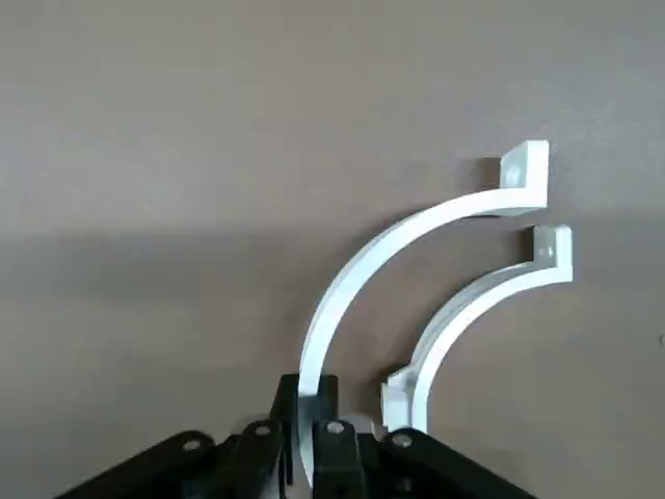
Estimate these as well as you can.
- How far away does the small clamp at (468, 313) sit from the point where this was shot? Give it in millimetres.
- 161 mm
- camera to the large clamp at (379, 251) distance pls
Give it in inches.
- 5.7 in
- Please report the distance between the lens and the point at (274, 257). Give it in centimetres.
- 18.2 cm
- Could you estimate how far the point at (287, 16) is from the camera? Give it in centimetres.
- 17.3 cm
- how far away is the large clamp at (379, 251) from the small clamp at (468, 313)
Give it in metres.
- 0.048 m
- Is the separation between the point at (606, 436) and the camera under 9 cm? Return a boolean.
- false
